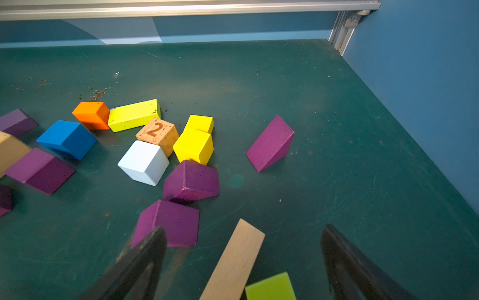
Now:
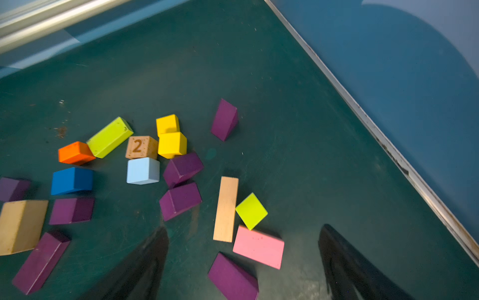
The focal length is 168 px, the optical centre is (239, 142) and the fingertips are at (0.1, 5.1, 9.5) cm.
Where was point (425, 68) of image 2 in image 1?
out of view
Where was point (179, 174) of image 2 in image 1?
[185, 184]
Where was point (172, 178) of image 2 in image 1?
[172, 186]
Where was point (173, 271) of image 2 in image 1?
out of view
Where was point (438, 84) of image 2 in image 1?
out of view
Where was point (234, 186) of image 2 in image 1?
[255, 246]
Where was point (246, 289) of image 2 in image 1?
out of view
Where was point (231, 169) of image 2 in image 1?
[256, 216]
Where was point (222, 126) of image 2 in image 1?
[263, 151]
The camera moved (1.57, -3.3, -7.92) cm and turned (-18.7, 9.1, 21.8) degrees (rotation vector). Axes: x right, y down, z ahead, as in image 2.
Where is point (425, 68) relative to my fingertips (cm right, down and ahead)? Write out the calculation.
Match in image 1: out of view, so can't triangulate
Depth ≈ 18.8 cm
Right of the camera ≈ 20.9 cm
Down from the camera ≈ -7.7 cm
From the fingertips = (right, down, depth) - fingertips = (20.9, -7.7, 18.8) - (0.1, 5.1, 9.5) = (20.8, -12.8, 9.3) cm
Between the fingers? no
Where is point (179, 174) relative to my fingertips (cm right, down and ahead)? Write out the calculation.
Match in image 1: (185, 184)
Lens distortion: small
Without the rotation = (185, 184) rotated by (18.7, -9.1, -21.8) degrees = (167, 153)
Shift in y = 153 - 174 = -21 px
Pixels from centre = 153 - 142 = 11 px
Depth = (focal length × move down - pixels from centre × move ahead) / shift = (168 × (-3.3) - 11 × (-7.92)) / (-21) = (-554.4 - (-87.12)) / (-21) = -467.28 / (-21) = 22.3 cm
Right of the camera ≈ -7.9 cm
Down from the camera ≈ 3.9 cm
From the fingertips = (right, down, depth) - fingertips = (-7.9, 3.9, 22.3) - (0.1, 5.1, 9.5) = (-8.0, -1.2, 12.8) cm
Between the fingers? no
